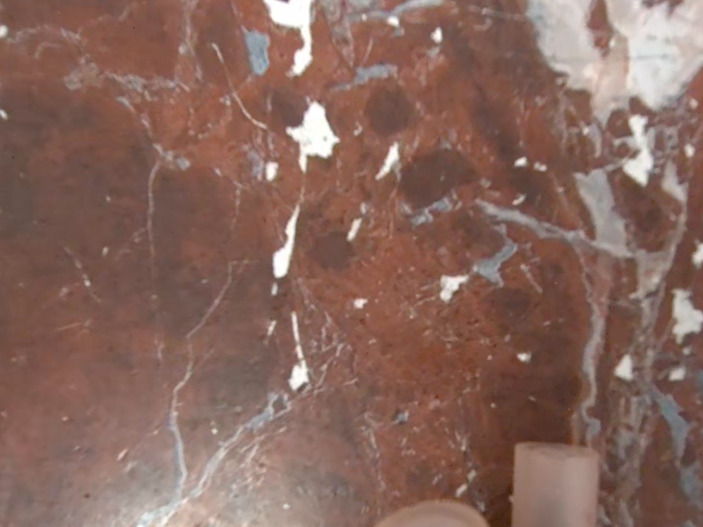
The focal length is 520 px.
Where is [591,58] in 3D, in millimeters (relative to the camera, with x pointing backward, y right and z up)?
(-105, 49, 38)

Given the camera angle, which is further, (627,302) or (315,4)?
(315,4)

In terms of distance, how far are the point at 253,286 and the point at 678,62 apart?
3.77 inches

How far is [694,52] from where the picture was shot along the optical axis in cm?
10.1

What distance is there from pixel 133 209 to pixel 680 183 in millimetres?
112

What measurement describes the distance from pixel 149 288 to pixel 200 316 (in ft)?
0.040

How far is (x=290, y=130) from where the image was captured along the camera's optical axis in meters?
0.114

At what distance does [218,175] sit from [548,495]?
0.292ft

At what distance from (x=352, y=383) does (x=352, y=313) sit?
13 millimetres

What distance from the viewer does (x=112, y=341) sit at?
4.53 inches

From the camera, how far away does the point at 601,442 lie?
93 millimetres

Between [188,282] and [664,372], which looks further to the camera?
[188,282]

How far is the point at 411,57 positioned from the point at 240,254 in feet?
0.170

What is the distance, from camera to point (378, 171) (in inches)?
4.32

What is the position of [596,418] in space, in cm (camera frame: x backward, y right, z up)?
(-9.4, 4.8, -2.8)

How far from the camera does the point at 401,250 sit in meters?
0.106

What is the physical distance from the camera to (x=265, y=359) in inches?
4.27

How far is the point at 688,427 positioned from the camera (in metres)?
0.090

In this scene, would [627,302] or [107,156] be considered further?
[107,156]

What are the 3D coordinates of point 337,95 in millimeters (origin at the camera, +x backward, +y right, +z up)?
(-114, -2, 31)

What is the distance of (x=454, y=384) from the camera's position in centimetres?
10.0
